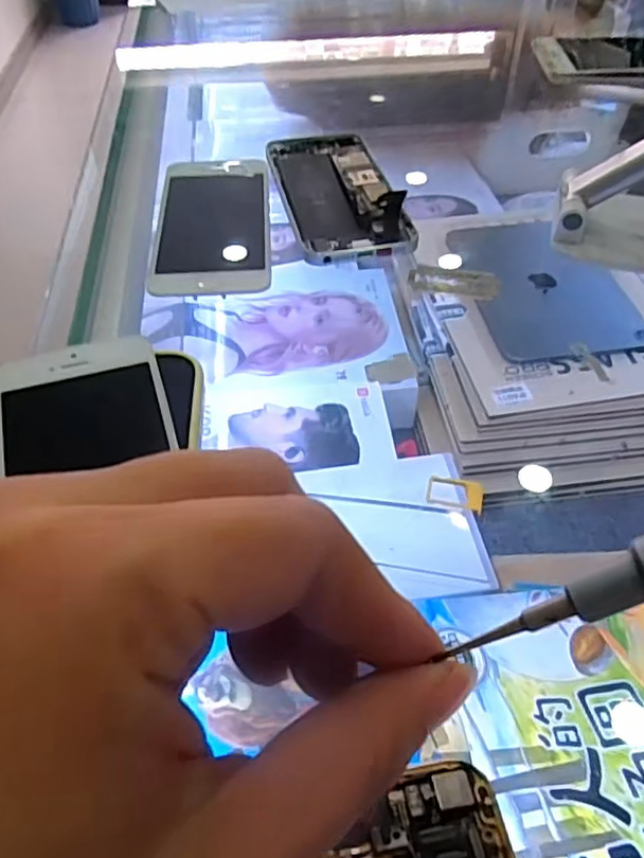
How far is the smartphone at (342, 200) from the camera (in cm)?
35.6
